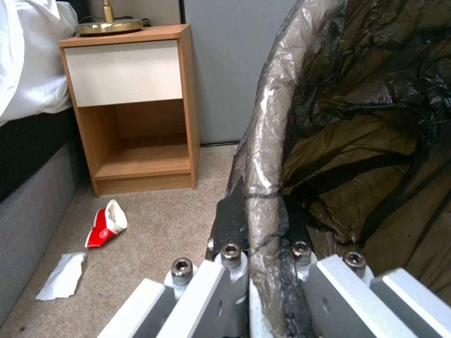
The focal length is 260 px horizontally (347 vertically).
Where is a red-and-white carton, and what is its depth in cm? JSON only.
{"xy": [106, 224], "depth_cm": 83.1}
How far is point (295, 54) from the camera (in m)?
0.131
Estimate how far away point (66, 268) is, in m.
0.727
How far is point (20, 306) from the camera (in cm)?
64.7
